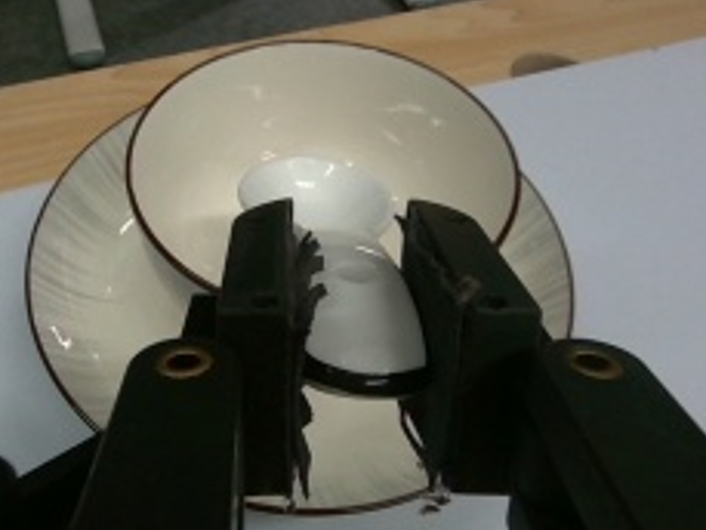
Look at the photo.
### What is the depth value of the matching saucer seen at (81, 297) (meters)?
0.216 metres

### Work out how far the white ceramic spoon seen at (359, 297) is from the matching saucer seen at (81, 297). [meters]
0.150 metres

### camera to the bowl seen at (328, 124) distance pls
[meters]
0.237 metres

